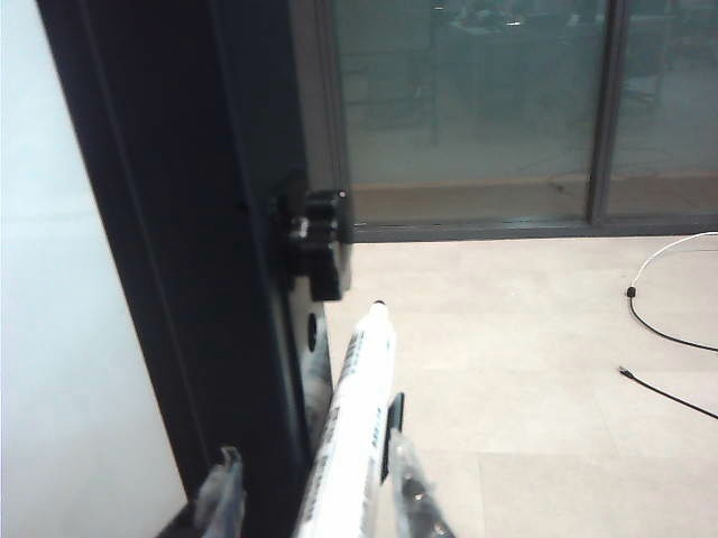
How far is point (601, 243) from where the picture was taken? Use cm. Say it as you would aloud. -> Two hundred twelve centimetres.
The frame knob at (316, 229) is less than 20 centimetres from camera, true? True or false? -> True.
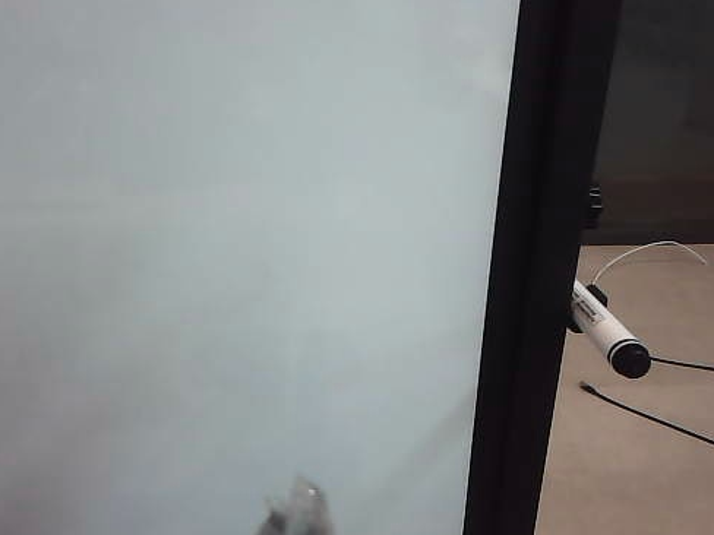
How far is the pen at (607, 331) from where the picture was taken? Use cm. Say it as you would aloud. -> Twenty-nine centimetres.
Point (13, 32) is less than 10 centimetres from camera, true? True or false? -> False.
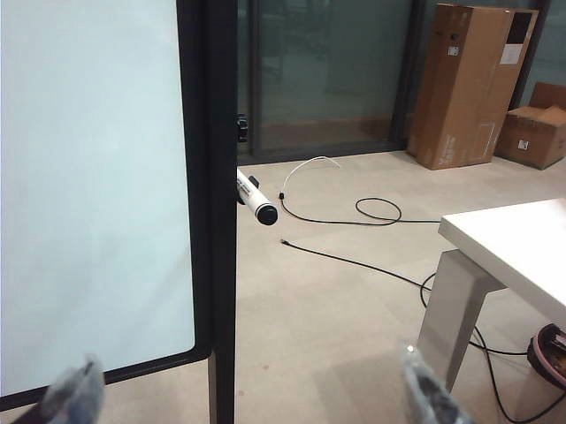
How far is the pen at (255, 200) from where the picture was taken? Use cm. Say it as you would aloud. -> Twenty-nine centimetres.
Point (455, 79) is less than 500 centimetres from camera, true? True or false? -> True.
